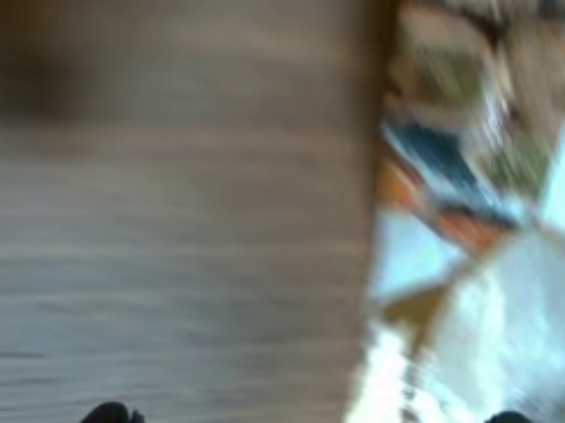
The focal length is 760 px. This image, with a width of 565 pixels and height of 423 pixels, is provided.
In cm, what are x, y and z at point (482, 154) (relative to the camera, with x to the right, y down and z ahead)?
(3.4, -1.0, 12.7)

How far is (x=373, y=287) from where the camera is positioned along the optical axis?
0.15m

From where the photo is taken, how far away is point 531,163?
0.12 meters

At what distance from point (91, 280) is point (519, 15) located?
0.281 ft

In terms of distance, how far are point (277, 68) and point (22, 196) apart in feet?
0.15

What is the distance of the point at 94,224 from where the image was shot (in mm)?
130

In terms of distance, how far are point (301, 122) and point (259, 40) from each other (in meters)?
0.02

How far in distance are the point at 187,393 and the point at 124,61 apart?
68 mm

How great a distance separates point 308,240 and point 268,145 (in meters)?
0.02

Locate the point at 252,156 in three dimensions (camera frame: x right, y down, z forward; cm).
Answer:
(-0.5, -1.0, 13.4)

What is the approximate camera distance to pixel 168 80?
12.3cm

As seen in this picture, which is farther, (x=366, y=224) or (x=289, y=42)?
(x=366, y=224)

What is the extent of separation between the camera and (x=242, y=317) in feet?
0.49

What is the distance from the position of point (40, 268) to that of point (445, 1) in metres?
0.08

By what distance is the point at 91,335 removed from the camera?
0.14m

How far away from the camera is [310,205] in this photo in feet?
0.46

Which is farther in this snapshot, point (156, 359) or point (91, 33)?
point (156, 359)

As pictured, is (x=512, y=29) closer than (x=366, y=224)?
Yes

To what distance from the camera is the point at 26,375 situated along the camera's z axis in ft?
0.46

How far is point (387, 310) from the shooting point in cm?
15.8

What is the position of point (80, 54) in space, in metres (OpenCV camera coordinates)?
(-0.031, -0.024, 0.117)
